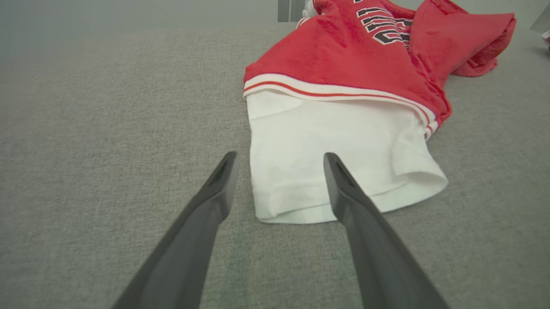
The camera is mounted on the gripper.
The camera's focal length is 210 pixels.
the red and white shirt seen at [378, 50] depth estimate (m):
0.197
